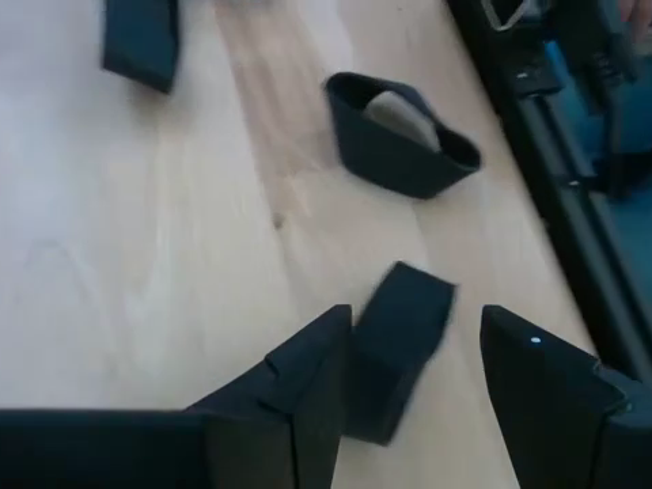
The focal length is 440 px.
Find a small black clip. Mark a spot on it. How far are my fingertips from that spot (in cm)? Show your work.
Where the fingertips would meet: pixel (415, 325), depth ≈ 11.0 cm
Small black clip: pixel (395, 349), depth ≈ 12.3 cm
Forward = object depth - fingertip depth = 12.3 - 11.0 = 1.3 cm
Right of the fingertips ≈ -0.4 cm
Down from the fingertips ≈ 0.9 cm
Distance = sqrt(forward^2 + right^2 + down^2) = sqrt(1.3^2 + (-0.4)^2 + 0.9^2) = 1.6 cm
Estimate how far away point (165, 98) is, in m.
0.146
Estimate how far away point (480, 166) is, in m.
0.141
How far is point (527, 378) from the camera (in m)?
0.080
